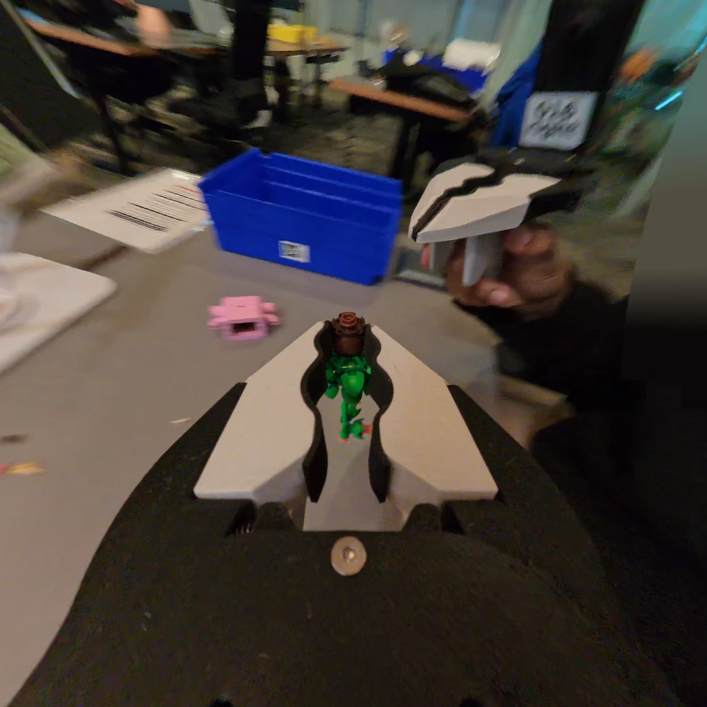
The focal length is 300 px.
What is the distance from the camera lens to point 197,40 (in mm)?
2066

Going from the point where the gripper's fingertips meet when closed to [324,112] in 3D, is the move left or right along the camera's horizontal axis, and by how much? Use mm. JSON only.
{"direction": "left", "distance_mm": 410}

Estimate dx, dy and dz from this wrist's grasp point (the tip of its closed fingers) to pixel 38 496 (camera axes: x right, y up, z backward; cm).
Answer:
(-25.4, -13.0, -8.7)

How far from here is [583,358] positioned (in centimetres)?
31.5

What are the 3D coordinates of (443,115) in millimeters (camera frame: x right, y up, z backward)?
(398, 1052, -1313)

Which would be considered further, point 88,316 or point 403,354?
point 88,316

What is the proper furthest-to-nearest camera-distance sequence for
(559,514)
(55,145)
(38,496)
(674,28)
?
(674,28) → (55,145) → (38,496) → (559,514)

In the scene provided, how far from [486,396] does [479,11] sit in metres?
7.183

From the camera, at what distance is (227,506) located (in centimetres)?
6.1

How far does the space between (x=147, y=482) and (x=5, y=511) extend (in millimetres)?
294

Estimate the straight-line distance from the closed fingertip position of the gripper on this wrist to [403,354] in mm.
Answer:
50

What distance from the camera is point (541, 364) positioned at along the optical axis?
0.343 m

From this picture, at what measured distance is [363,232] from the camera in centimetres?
41.7

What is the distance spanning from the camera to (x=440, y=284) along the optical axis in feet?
1.692

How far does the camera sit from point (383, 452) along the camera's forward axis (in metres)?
0.072

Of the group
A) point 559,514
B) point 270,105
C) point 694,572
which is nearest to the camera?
point 559,514

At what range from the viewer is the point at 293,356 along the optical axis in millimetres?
107

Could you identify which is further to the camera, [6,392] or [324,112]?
[324,112]

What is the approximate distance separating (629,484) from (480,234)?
0.221m

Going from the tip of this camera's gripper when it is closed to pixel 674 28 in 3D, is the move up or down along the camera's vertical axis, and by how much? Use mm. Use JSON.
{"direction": "up", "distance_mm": 4004}

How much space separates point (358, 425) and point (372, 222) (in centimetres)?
54.0

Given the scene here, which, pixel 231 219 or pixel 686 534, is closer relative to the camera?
pixel 686 534

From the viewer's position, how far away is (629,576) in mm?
198

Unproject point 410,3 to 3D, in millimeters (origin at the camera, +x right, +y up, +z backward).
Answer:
(933, 5697, -4833)

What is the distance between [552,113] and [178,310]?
429 mm

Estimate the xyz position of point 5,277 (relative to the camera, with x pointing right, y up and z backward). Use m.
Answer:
(-0.449, 0.098, -0.383)

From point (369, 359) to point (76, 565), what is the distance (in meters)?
0.273
